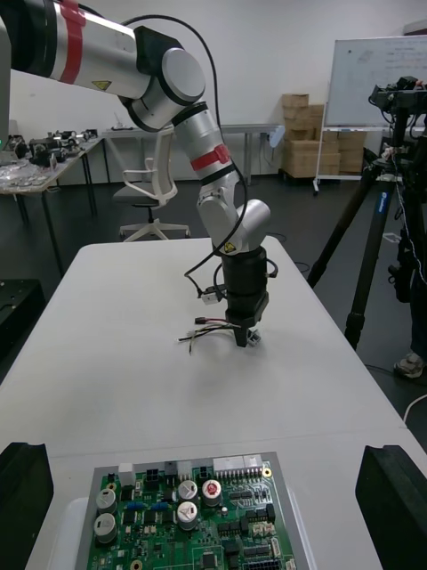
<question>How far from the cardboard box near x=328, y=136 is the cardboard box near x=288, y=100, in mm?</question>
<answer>Best guess: 706 mm.</answer>
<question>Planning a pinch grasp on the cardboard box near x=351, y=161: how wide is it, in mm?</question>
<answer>Something like 280 mm.</answer>
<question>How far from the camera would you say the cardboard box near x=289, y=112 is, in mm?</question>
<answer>4544 mm, roughly.</answer>
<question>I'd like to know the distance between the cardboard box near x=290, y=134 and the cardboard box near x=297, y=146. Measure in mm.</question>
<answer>Estimated: 313 mm.</answer>
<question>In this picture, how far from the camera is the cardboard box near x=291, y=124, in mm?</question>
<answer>The camera is 4578 mm from the cardboard box near x=291, y=124.</answer>
